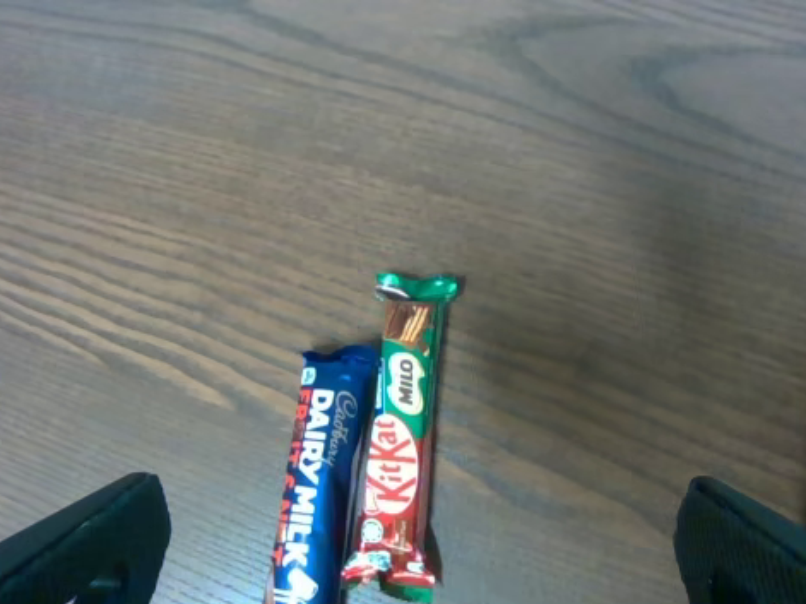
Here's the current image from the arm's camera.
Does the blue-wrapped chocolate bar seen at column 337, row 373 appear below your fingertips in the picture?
No.
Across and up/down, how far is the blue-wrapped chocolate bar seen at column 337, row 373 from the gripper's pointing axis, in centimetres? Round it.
Left 3 cm / down 6 cm.
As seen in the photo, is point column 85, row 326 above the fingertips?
Yes.
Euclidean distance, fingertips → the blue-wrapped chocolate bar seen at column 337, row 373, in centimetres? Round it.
Approximately 16 cm.
